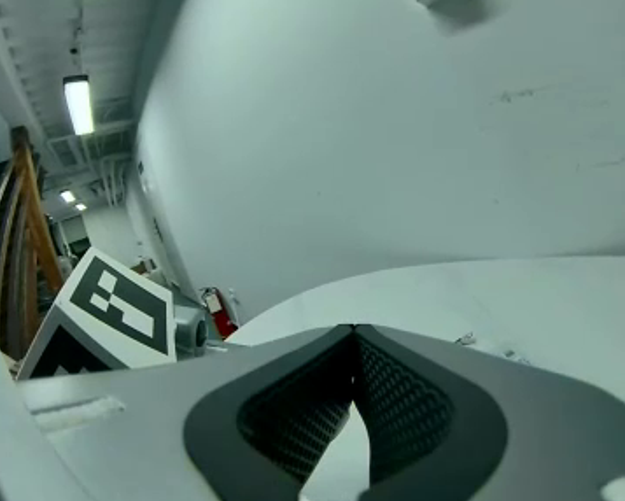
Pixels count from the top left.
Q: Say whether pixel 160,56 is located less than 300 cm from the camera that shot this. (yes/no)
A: yes
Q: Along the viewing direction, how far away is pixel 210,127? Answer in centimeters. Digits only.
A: 115.1
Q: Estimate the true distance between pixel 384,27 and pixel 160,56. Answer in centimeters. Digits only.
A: 179.2
